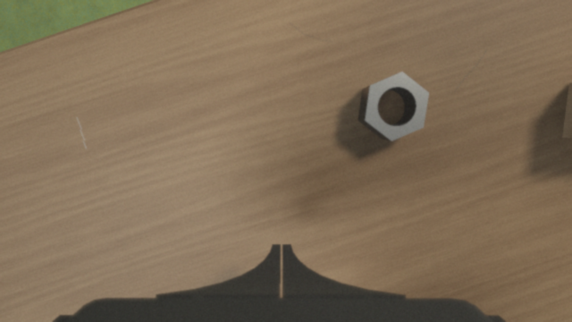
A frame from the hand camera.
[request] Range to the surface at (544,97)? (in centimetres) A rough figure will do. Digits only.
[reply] 16
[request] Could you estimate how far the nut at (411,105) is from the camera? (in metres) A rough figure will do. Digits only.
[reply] 0.15
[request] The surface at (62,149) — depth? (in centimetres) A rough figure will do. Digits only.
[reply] 16
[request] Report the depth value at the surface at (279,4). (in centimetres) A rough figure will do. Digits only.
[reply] 15
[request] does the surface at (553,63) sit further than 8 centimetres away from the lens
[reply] Yep.
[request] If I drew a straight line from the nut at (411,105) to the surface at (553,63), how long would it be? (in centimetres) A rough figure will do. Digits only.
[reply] 7
